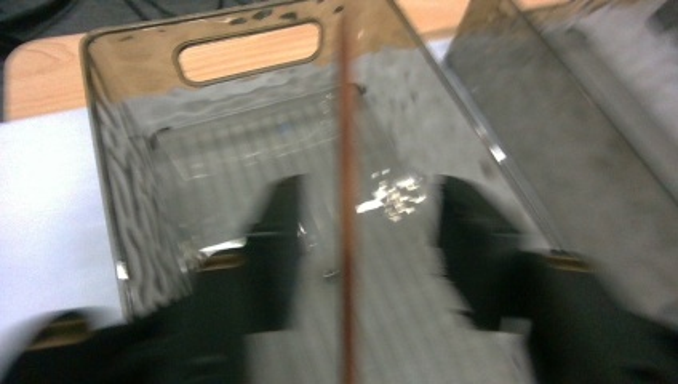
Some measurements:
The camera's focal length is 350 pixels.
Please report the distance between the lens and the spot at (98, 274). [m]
0.184 m

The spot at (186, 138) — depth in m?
0.223 m

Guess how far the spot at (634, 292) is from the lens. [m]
0.183 m

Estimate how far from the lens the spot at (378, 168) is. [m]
0.228 m

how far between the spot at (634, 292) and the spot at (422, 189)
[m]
0.123 m

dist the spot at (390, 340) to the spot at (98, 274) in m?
0.160 m

